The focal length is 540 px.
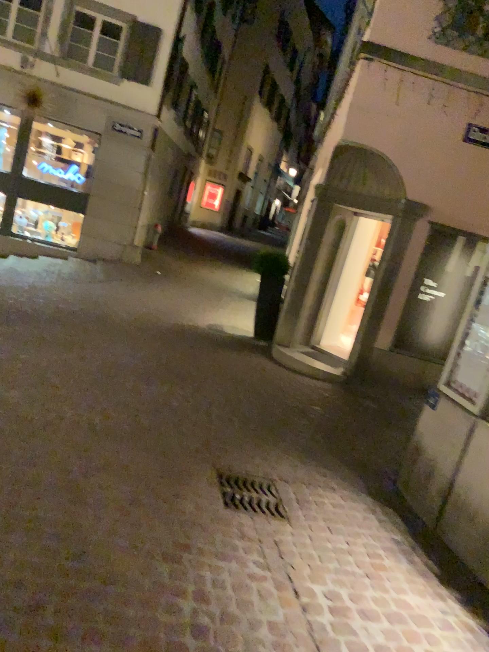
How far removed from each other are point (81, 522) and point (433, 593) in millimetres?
1683

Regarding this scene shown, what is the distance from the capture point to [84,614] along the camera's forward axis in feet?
6.04

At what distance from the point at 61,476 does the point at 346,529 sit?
1584 millimetres

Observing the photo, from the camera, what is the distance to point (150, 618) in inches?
75.0

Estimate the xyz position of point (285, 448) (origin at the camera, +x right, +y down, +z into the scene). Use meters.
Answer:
(0.31, 0.98, 4.09)

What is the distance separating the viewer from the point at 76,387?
4254 millimetres

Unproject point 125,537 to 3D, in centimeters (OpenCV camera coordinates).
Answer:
(-52, 95, 237)

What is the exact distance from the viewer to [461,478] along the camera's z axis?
3193 mm

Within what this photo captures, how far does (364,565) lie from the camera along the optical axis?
106 inches

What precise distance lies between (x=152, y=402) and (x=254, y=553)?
2.00 meters

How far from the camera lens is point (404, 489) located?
146 inches

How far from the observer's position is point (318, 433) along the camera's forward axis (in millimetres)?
4551

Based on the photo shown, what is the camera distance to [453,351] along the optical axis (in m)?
3.64

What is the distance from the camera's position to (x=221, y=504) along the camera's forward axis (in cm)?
296

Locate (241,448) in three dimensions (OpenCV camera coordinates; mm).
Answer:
(-13, 931, 3900)

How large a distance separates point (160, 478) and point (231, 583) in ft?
3.03
